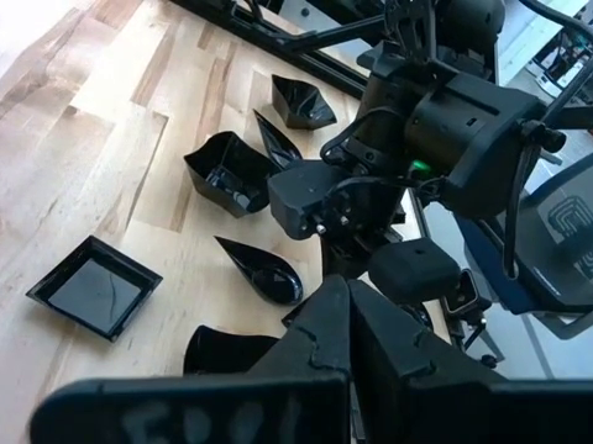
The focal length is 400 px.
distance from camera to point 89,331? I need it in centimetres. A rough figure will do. About 28 centimetres.
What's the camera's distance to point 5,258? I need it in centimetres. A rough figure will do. About 28 centimetres.
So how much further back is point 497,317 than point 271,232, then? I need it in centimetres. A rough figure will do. About 164 centimetres.
